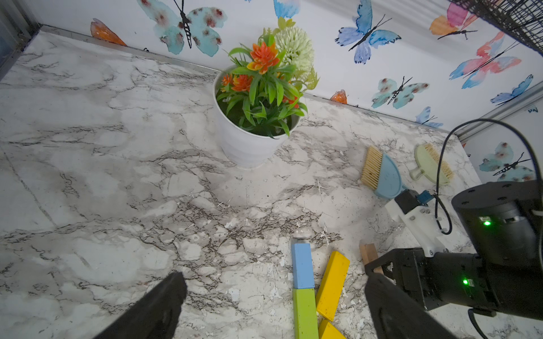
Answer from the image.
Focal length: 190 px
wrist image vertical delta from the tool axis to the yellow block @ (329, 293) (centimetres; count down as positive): 19.7
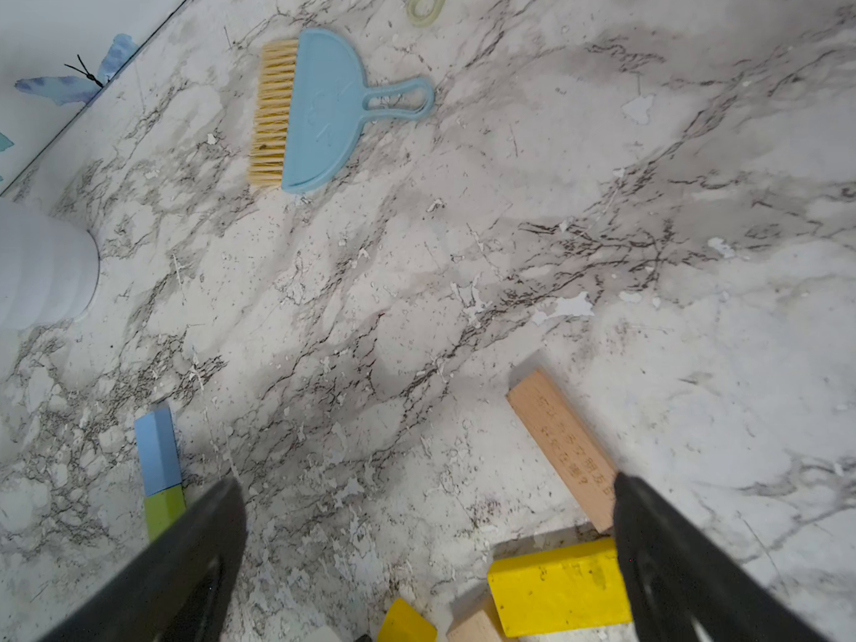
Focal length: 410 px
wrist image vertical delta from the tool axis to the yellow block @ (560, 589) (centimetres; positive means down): 14.2
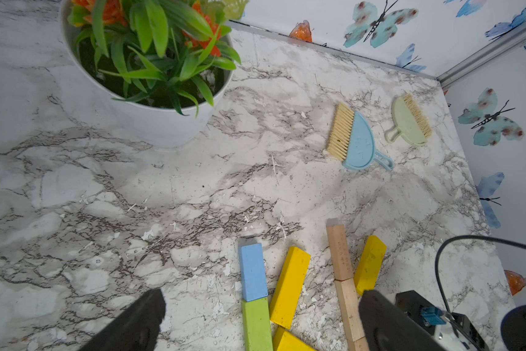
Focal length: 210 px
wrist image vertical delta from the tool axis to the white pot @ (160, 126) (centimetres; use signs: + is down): -4.5
